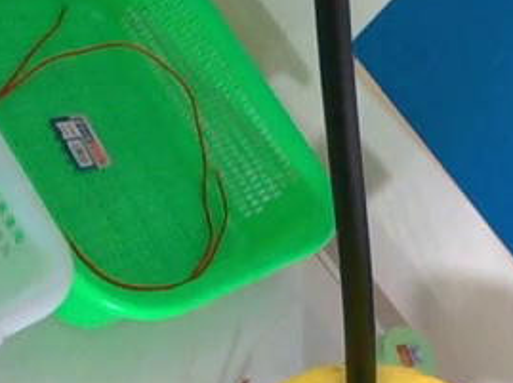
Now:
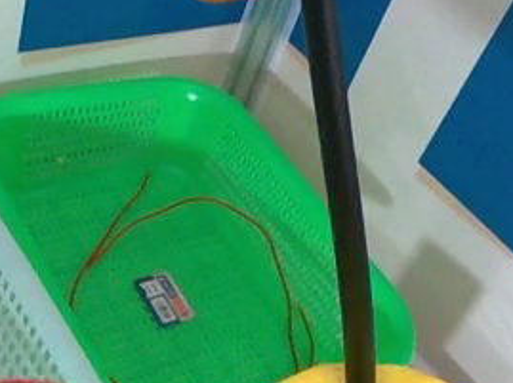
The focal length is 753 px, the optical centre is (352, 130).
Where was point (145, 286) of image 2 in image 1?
[62, 127]
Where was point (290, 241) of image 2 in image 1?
[215, 103]
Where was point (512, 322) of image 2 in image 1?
[411, 212]
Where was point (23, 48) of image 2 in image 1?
out of view
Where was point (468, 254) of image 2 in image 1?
[381, 143]
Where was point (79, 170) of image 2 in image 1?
out of view
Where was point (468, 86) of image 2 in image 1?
out of view
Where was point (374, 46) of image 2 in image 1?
out of view
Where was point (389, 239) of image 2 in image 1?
[302, 118]
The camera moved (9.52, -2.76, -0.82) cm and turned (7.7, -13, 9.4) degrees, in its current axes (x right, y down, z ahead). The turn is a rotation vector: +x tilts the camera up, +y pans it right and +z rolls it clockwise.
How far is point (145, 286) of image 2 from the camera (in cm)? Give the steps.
In image 1: (62, 127)
Lens distortion: small
With the camera's turn undone = (62, 127) rotated by (-7.7, 13, -9.4) degrees = (254, 258)
Parallax in x = 254 − 145 = 109 px
Pixels from centre = 254 − 352 = -98 px
Depth = (focal length × move right − pixels from centre × move ahead) / parallax = (753 × 9.52 − (-98) × (-0.82)) / 109 = (7168.56 − 80.36) / 109 = 7088.2 / 109 = 65.0 cm
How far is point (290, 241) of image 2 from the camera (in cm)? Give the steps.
In image 1: (215, 103)
Lens distortion: small
With the camera's turn undone = (215, 103) rotated by (-7.7, 13, -9.4) degrees = (392, 213)
Parallax in x = 392 − 290 = 102 px
Pixels from centre = 392 − 352 = 40 px
Depth = (focal length × move right − pixels from centre × move ahead) / parallax = (753 × 9.52 − 40 × (-0.82)) / 102 = (7168.56 − (-32.8)) / 102 = 7201.36 / 102 = 70.6 cm
